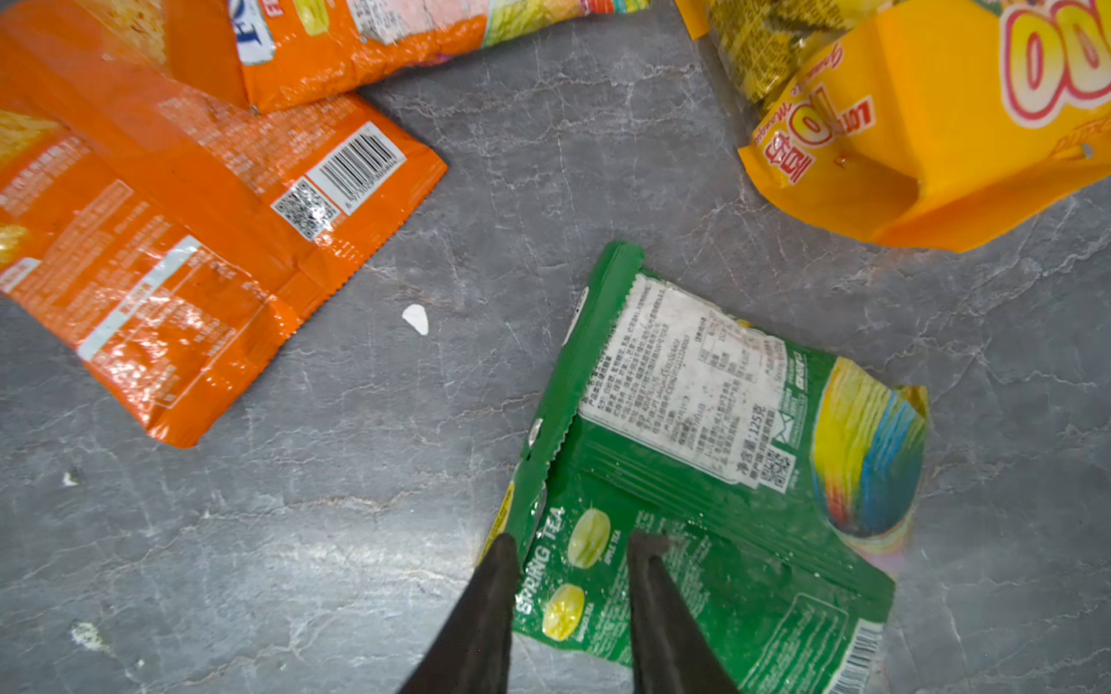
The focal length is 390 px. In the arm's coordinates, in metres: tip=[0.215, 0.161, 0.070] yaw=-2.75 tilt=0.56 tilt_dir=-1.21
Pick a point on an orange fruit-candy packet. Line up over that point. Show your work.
Orange fruit-candy packet: at (191, 218)
Going straight down, the gripper lands at: (563, 512)
Offset right in the image ≈ -0.120 m
Offset up in the image ≈ 0.089 m
Image right, in the arm's axes = (cos(yaw), sin(yaw)) = (cos(-2.75), sin(-2.75)) = (-0.924, -0.382)
Image up, in the arm's axes = (-sin(yaw), cos(yaw)) = (0.382, -0.924)
Move = offset right × image right + offset up × image up = -0.120 × (-0.924, -0.382) + 0.089 × (0.382, -0.924) = (0.145, -0.036) m
Target = tip + move = (0.215, 0.161) + (0.145, -0.036) = (0.360, 0.125) m
Length of the move = √(0.145² + (-0.036)²) = 0.149 m
Already lined up (within 0.02 m)? 0.149 ≥ 0.02, so no
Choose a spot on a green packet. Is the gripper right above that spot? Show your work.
Green packet: at (712, 435)
Going straight down, the gripper lands at: (563, 512)
Offset right in the image ≈ 0.048 m
Offset up in the image ≈ 0.022 m
Image right, in the arm's axes = (cos(yaw), sin(yaw)) = (cos(-2.75), sin(-2.75)) = (-0.924, -0.382)
Image up, in the arm's axes = (-sin(yaw), cos(yaw)) = (0.382, -0.924)
Move = offset right × image right + offset up × image up = 0.048 × (-0.924, -0.382) + 0.022 × (0.382, -0.924) = (-0.036, -0.039) m
Target = tip + move = (0.215, 0.161) + (-0.036, -0.039) = (0.179, 0.122) m
Length of the move = √((-0.036)² + (-0.039)²) = 0.053 m
Lined up (within 0.02 m)? 0.053 ≥ 0.02, so no
